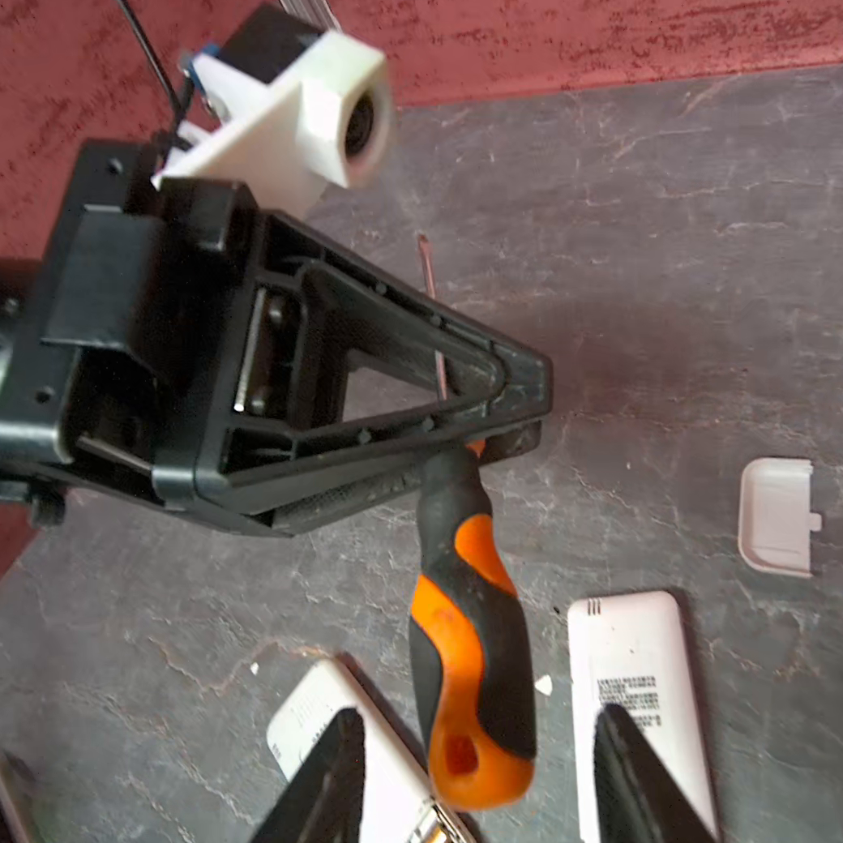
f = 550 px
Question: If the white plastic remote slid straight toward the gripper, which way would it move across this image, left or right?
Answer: right

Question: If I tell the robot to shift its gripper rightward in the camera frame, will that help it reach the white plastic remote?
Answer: no

